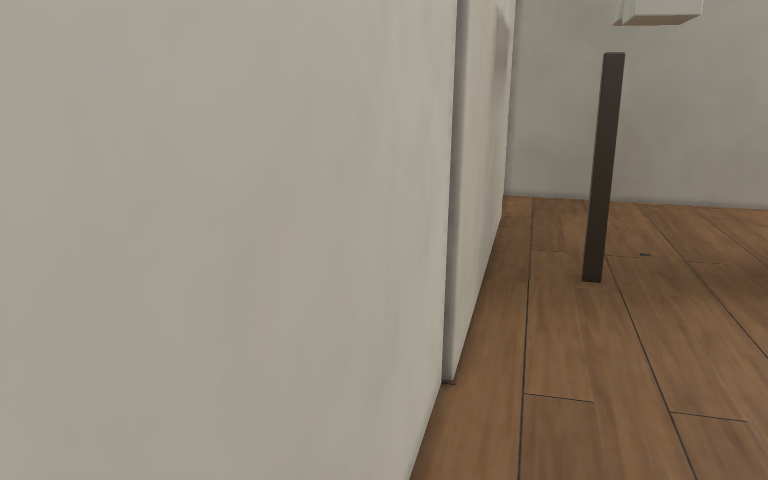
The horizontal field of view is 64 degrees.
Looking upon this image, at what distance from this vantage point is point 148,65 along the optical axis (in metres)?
0.249

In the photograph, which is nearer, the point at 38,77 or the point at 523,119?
the point at 38,77

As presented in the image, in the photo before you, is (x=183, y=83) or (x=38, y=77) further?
(x=183, y=83)

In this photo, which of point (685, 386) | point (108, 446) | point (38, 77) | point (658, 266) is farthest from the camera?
point (658, 266)

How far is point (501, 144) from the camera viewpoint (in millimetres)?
2502

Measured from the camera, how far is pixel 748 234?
2704 millimetres

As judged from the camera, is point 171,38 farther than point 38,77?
Yes

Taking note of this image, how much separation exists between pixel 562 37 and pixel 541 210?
0.980 meters

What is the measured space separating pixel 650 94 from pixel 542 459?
279.6 centimetres

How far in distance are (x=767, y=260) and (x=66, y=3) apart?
2.599 m

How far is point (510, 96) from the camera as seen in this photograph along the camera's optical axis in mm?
3468

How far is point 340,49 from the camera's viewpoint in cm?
48.6

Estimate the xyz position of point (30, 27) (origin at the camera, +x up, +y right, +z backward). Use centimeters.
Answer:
(6.6, -11.0, -19.0)

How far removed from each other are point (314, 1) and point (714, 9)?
11.081 feet

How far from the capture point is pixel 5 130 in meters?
0.184

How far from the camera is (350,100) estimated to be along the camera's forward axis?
0.522 m

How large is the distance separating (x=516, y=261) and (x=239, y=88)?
1.982 meters

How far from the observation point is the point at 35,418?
204 mm

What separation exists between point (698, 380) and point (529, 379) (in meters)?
0.370

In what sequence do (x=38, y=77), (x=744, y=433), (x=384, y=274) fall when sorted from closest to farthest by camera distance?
(x=38, y=77)
(x=384, y=274)
(x=744, y=433)

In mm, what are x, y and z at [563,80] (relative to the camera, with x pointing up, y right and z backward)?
(885, 995, -3382)

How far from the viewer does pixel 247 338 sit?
0.359m

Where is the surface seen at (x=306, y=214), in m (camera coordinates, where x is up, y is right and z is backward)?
(0.018, -0.056, -0.439)
